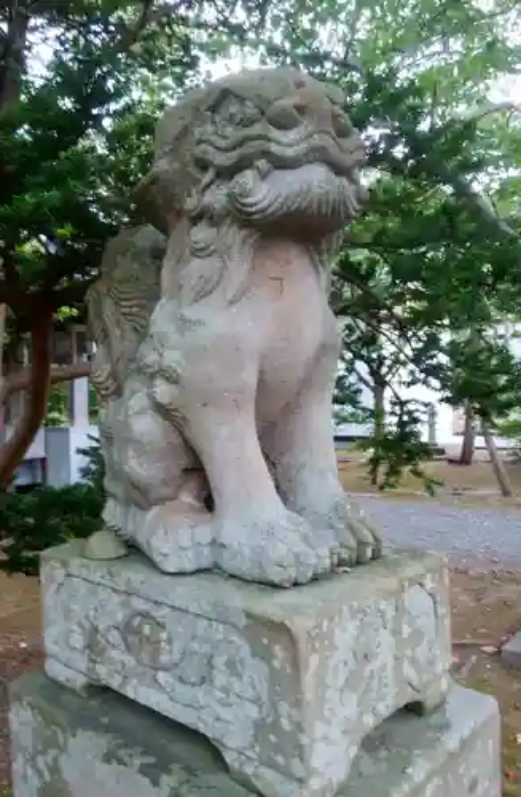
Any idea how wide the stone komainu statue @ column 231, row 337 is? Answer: 0.37 metres
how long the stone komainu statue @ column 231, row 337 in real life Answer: 0.75 metres
